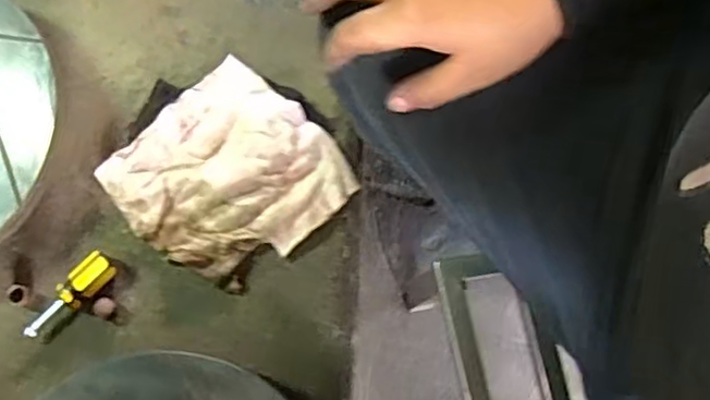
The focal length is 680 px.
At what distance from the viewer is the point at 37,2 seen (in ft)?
1.868

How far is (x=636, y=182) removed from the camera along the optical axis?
395mm

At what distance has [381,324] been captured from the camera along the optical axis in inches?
30.15

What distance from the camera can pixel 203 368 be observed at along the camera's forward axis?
47.6 centimetres

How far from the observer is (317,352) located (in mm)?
528

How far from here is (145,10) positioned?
576mm

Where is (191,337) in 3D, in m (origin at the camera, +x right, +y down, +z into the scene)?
(-0.127, 0.105, 0.524)

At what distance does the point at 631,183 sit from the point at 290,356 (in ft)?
0.907

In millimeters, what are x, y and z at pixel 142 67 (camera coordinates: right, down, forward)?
(-181, -113, 567)

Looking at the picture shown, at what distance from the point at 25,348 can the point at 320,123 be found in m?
0.286

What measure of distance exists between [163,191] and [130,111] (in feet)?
0.262

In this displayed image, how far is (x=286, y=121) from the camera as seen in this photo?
54.1 cm

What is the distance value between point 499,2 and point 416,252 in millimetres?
489

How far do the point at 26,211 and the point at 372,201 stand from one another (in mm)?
394

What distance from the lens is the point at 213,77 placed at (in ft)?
1.838

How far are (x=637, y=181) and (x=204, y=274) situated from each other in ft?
1.019

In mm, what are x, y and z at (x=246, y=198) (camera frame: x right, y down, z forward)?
(-86, -1, 531)

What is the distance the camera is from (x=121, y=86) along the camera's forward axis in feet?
1.848
